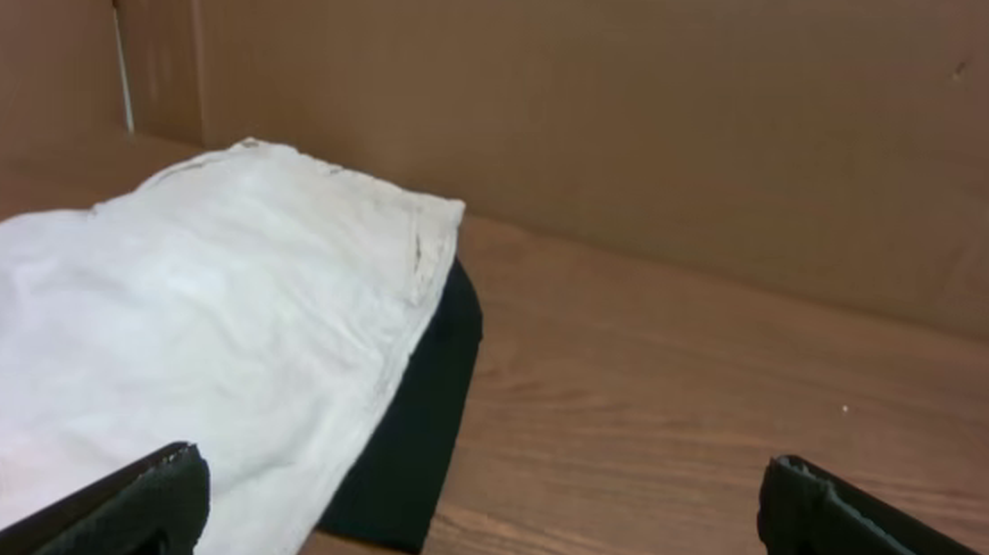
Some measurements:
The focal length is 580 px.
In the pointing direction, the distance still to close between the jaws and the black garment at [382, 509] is 13.9 cm.
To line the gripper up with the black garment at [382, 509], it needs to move 5.4 cm to the left.
